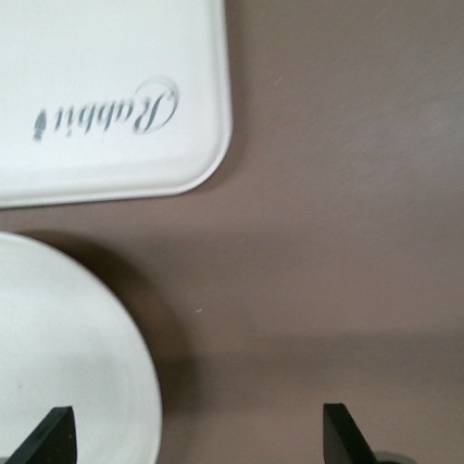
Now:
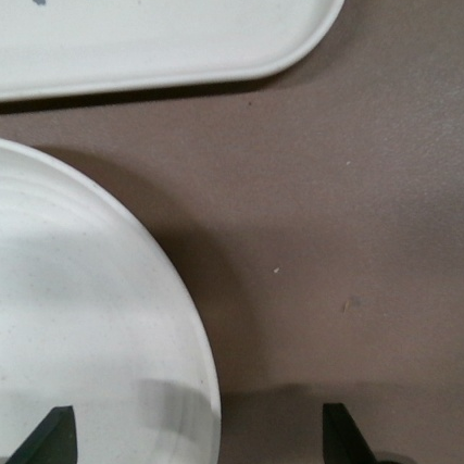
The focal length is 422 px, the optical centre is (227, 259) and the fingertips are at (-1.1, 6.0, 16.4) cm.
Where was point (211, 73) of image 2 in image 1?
[150, 188]
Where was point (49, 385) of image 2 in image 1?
[51, 390]
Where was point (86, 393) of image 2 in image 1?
[77, 395]
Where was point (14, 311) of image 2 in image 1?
[26, 340]
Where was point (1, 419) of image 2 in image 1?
[19, 415]
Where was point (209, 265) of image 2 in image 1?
[155, 308]
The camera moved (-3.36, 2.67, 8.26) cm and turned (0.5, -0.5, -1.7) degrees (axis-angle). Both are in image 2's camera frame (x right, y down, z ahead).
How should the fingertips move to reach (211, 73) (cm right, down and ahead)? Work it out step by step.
Same point in image 1: (150, 188)
Lens distortion: small
Corrected for the turn = (150, 188) rotated by (-0.5, 0.5, 1.7) degrees = (156, 190)
Disparity in y = 190 - 73 = 117 px
Pixels from centre = 190 - 259 = -69 px
Depth = (focal length · move down - pixels from centre · move ahead) / disparity = (422 · 2.67 - (-69) · 8.26) / 117 = (1126.74 - (-569.94)) / 117 = 1696.68 / 117 = 14.5 cm
Right of the camera = (x - centre x) · depth / focal length = (211 - 227) · 14.5 / 422 = -0.5 cm
Down from the camera = (y - centre y) · depth / focal length = (73 - 259) · 14.5 / 422 = -6.4 cm
Offset = (right, down, depth) - fingertips = (-0.5, -6.4, 14.5) - (-1.1, 6.0, 16.4) = (0.6, -12.4, -1.9) cm
Would the fingertips close on that exact spot? no
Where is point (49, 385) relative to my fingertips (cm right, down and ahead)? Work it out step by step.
Same point in image 1: (51, 390)
Lens distortion: small
Corrected for the turn = (51, 390) rotated by (-0.5, 0.5, 1.7) degrees = (51, 388)
Disparity in y = 388 - 385 = 3 px, too small to triangulate
Depth by eye ≈ 18.1 cm
Right of the camera = (x - centre x) · depth / focal length = (49 - 227) · 18.1 / 422 = -7.6 cm
Down from the camera = (y - centre y) · depth / focal length = (385 - 259) · 18.1 / 422 = 5.4 cm
Offset = (right, down, depth) - fingertips = (-7.6, 5.4, 18.1) - (-1.1, 6.0, 16.4) = (-6.5, -0.6, 1.7) cm
Would the fingertips close on that exact spot? no
